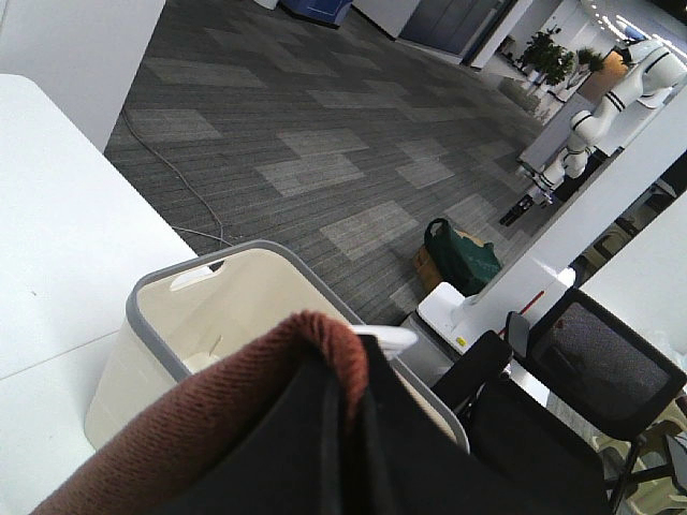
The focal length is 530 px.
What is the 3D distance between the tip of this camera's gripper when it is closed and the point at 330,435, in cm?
4.3

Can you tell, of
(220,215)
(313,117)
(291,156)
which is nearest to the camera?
(220,215)

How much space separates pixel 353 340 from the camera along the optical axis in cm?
10.6

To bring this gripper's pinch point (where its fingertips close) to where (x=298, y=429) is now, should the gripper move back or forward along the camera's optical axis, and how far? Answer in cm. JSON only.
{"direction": "back", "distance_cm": 4.2}

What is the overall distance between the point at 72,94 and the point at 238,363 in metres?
1.36

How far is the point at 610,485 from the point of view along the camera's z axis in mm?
1772

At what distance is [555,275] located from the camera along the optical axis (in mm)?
1935

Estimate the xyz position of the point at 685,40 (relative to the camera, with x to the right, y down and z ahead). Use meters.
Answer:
(3.848, -2.168, 5.973)

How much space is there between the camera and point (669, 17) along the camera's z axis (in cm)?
604.6

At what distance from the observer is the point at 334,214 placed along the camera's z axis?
2939mm

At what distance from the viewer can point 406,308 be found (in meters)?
2.60

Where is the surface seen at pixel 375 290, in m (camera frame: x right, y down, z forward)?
(0.164, 0.275, 2.575)

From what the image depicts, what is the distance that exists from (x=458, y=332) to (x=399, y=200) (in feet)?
5.02

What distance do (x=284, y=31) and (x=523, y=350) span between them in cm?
438.9

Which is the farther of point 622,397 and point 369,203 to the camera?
point 369,203

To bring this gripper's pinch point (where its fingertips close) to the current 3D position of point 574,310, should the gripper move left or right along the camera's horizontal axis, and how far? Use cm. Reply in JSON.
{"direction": "right", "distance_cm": 72.3}

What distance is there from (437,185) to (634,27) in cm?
392.3

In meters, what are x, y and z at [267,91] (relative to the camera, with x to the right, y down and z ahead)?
(-0.522, -1.005, 3.754)

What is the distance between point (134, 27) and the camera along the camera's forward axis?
50.16 inches

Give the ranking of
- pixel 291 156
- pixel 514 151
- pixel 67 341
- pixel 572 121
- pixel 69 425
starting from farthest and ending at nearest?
pixel 514 151 > pixel 291 156 > pixel 572 121 > pixel 67 341 > pixel 69 425

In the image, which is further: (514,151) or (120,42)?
(514,151)

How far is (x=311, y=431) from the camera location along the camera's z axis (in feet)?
0.26

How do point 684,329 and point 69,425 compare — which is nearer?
point 69,425

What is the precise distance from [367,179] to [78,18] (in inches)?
98.94

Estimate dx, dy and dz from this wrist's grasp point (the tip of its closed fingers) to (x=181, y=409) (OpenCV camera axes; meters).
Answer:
(-0.034, 0.005, -0.009)

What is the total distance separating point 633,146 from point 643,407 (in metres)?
0.81

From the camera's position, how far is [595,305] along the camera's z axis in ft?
5.40
